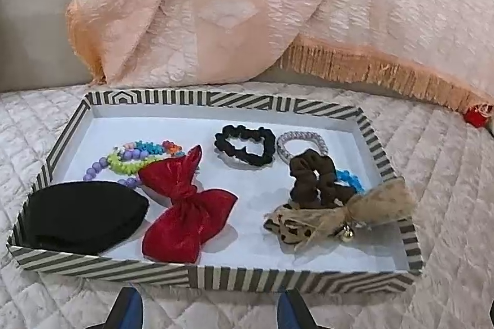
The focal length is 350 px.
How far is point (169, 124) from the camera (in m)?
0.391
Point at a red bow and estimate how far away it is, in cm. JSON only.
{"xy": [195, 217], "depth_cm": 27.5}
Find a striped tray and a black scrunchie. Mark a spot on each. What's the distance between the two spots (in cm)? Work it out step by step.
Striped tray: pixel (368, 279), depth ≈ 23.5 cm
Black scrunchie: pixel (264, 136), depth ≈ 36.3 cm
Gap in the image plane ≈ 14.4 cm
Depth gap = 36.3 - 23.5 = 12.8 cm
Straight-line distance = sqrt(gap in the image plane^2 + depth gap^2) = sqrt(14.4^2 + 12.8^2) = 19.3 cm
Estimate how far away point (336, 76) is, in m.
0.439
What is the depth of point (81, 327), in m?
0.237
